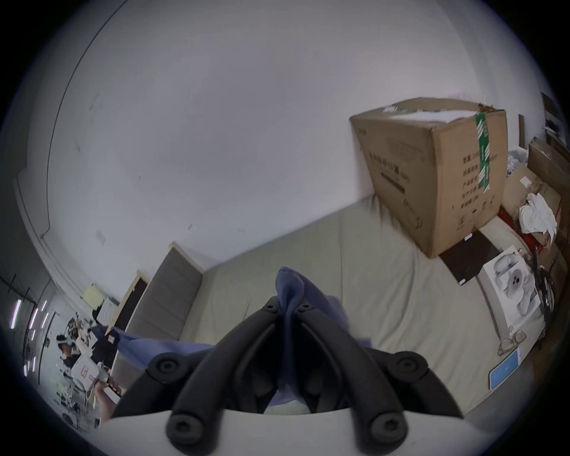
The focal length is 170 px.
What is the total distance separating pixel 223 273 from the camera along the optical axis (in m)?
1.183

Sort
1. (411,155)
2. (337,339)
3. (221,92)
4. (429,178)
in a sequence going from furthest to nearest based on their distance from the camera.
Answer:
(221,92), (411,155), (429,178), (337,339)

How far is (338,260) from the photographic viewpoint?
76.1 centimetres

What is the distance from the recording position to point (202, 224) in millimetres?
1122

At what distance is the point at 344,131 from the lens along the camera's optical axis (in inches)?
30.67

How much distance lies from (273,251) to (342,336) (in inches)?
40.22

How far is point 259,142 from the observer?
823mm

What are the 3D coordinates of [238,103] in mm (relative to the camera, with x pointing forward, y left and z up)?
(693, 236, 641)

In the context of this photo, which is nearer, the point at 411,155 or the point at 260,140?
the point at 411,155

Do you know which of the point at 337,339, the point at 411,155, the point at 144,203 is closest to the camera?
the point at 337,339

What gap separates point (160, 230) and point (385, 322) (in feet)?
5.146

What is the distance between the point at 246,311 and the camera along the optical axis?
0.793m

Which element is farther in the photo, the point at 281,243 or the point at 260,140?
the point at 281,243

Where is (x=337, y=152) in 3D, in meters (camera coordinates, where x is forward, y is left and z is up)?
(0.850, -0.293, 0.425)

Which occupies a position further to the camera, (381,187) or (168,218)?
(168,218)

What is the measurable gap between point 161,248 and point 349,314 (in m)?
1.544

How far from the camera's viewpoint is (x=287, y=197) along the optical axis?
1013 millimetres

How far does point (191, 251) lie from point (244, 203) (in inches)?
26.41

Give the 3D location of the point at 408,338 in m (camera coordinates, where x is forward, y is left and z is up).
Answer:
(0.361, -0.390, -0.347)

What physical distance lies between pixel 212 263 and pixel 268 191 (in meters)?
0.814

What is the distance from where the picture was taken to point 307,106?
708 mm

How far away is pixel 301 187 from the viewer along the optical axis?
97.6 centimetres

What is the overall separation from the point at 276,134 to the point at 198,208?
0.697m
